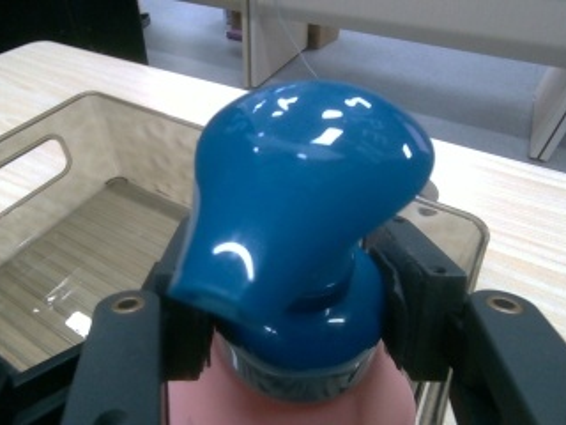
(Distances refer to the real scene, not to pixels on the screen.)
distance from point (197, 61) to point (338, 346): 212.2 centimetres
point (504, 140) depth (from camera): 147.8 centimetres
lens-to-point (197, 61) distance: 197.9 centimetres
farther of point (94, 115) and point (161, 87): Point (161, 87)
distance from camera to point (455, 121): 156.7 centimetres
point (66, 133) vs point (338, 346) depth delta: 17.7 centimetres
